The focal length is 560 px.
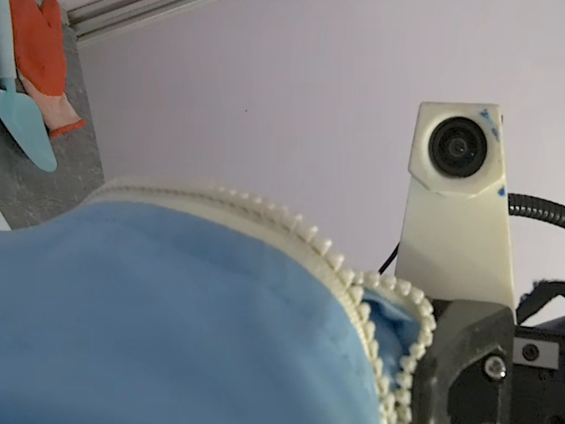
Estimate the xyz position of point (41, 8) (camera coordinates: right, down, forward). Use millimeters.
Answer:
(-275, -225, 709)

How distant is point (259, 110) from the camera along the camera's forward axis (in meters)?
0.786

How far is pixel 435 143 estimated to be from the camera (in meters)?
0.188

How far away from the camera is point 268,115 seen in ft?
2.568

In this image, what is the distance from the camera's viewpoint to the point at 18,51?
2.104 feet

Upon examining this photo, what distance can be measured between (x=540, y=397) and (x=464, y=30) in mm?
645

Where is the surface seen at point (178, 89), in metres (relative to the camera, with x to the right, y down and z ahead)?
(-0.137, -0.161, 0.814)

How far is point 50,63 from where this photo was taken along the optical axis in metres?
0.688

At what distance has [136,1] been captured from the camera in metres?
0.814

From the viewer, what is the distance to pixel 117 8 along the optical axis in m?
0.821

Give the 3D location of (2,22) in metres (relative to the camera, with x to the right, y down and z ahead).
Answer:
(-0.276, -0.180, 0.617)

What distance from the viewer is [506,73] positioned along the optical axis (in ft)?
2.303

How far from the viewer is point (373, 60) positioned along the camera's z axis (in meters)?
0.749
